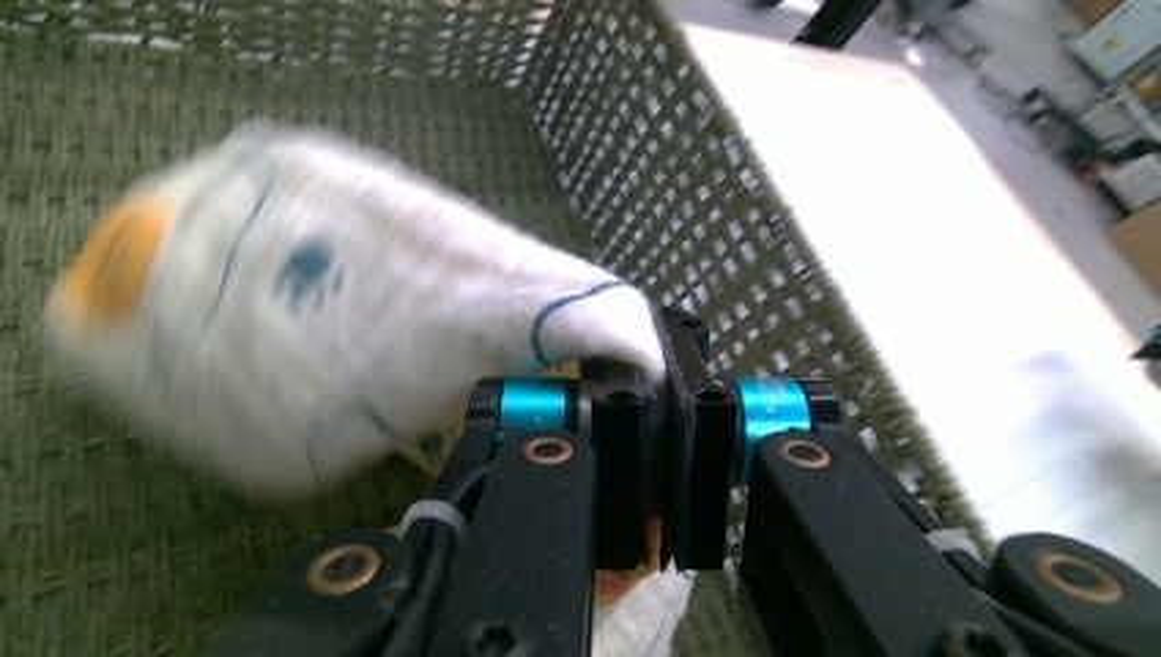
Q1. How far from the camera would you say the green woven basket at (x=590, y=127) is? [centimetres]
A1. 31cm

